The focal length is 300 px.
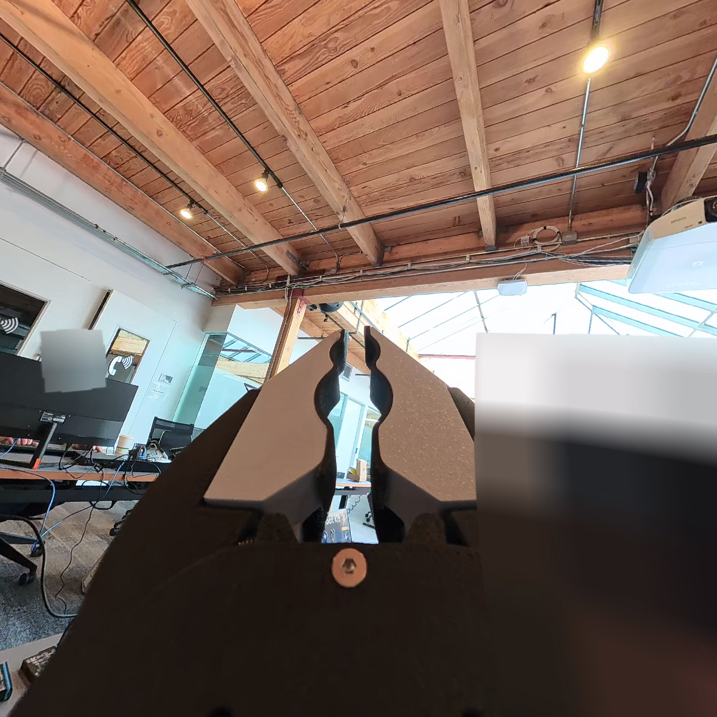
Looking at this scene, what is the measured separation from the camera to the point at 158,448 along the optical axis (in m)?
2.065

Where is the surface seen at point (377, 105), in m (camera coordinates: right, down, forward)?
(0.139, -1.832, 2.175)

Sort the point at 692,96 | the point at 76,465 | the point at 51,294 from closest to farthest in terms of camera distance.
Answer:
the point at 76,465
the point at 692,96
the point at 51,294

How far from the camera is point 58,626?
1467 millimetres

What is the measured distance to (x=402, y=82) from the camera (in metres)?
2.011

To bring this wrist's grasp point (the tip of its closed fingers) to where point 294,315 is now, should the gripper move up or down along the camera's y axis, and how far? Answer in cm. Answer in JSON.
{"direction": "up", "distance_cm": 56.7}

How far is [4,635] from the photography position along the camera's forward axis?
1351 millimetres

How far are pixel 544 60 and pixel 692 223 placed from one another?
49.26 inches

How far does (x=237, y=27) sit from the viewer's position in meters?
1.824

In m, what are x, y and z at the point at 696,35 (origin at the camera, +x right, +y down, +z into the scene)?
(1.742, -1.665, 1.550)

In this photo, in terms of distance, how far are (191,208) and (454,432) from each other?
15.018 ft

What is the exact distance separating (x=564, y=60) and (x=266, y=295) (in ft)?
12.526

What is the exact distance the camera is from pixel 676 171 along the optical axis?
6.778 ft

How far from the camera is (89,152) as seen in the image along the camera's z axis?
3.164 m

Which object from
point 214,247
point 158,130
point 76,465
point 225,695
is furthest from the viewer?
point 214,247

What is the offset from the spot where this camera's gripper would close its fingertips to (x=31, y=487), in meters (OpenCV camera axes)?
(-1.349, 0.545, 1.088)

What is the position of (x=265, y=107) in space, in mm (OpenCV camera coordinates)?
(-648, -1743, 2091)

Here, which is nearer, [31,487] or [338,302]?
[31,487]

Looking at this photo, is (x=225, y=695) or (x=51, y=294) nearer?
(x=225, y=695)

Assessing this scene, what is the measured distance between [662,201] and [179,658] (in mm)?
3460

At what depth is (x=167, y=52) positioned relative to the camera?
214.6 centimetres

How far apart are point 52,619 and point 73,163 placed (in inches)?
153.67

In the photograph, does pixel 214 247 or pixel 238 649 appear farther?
pixel 214 247

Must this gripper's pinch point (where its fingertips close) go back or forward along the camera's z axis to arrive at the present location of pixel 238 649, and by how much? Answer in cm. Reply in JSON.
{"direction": "back", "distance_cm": 11.1}

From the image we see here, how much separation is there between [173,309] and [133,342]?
740 mm

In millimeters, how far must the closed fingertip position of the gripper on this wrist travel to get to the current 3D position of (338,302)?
4162

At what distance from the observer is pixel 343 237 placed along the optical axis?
3639 mm
